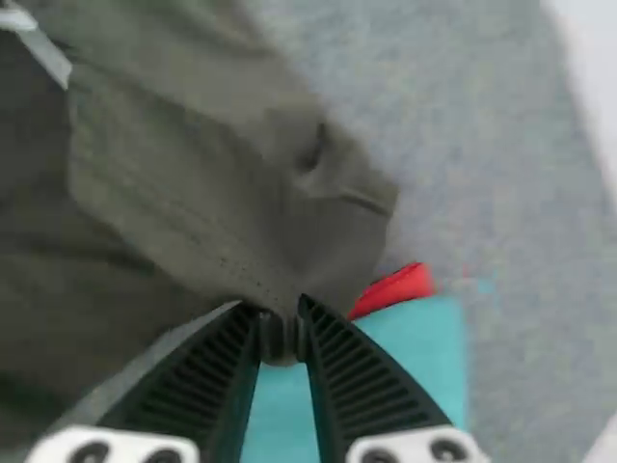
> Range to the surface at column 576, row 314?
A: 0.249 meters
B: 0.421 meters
B
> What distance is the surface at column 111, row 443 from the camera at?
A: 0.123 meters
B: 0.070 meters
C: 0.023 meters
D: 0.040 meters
B
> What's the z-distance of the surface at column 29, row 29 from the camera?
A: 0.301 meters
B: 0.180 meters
B
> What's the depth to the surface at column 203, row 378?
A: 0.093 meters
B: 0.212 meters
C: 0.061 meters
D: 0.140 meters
A
